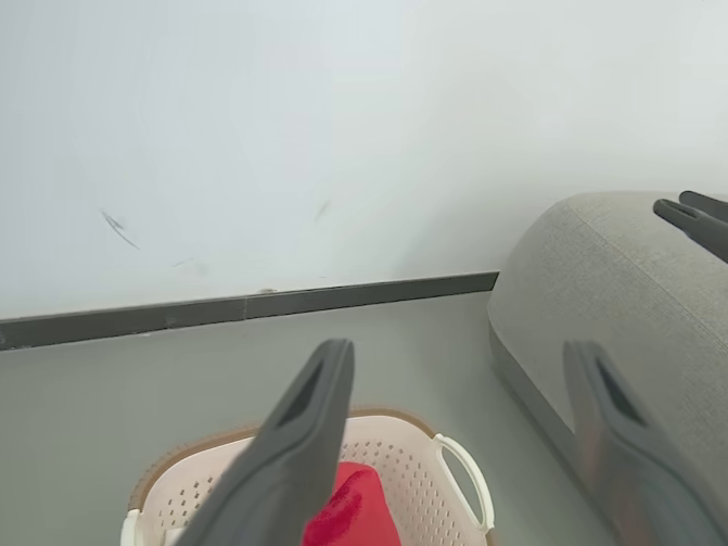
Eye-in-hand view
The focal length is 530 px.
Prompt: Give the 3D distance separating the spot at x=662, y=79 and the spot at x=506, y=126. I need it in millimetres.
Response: I get 328 millimetres.

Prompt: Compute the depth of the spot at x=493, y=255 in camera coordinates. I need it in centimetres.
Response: The depth is 101.3 centimetres.

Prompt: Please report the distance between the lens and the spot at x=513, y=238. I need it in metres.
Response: It's roughly 1.006 metres from the lens.

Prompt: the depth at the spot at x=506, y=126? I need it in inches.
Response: I'd say 32.9 inches.

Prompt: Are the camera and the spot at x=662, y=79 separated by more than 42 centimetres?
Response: Yes

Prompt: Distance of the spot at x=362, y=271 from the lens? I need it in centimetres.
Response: Roughly 91.7 centimetres.

